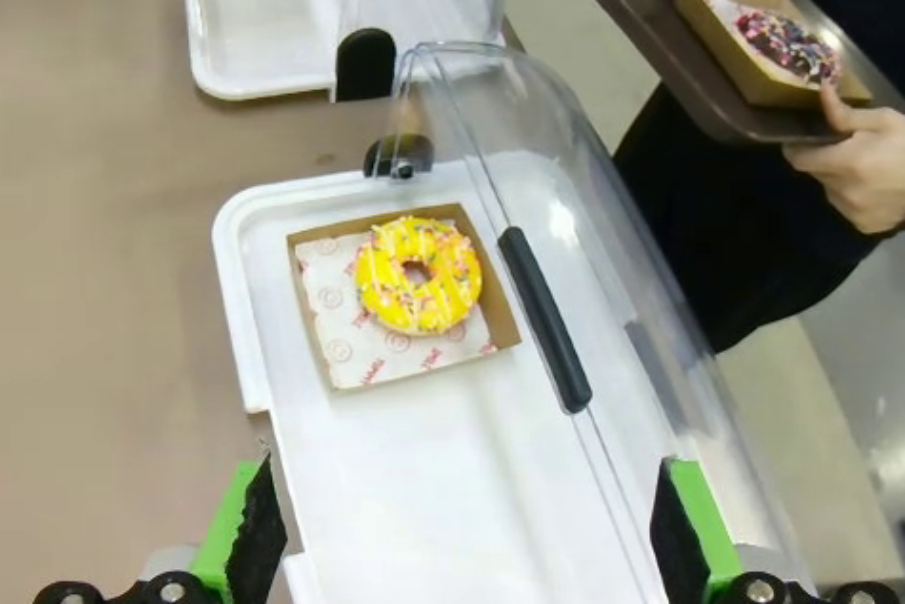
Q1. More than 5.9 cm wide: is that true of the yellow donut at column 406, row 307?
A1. Yes.

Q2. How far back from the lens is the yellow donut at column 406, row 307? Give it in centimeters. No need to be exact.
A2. 49 cm.

